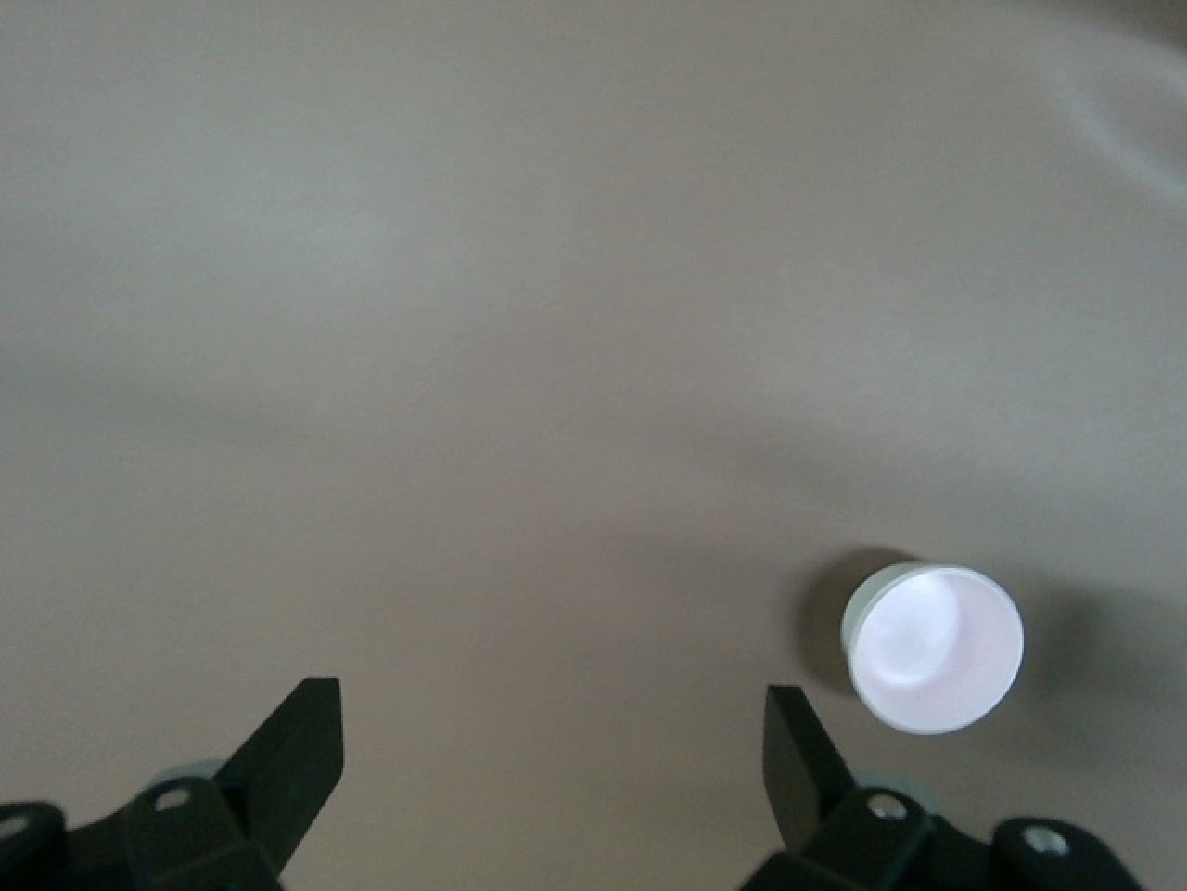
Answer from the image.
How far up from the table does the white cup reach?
1.6 inches.
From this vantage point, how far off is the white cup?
20.5 inches.
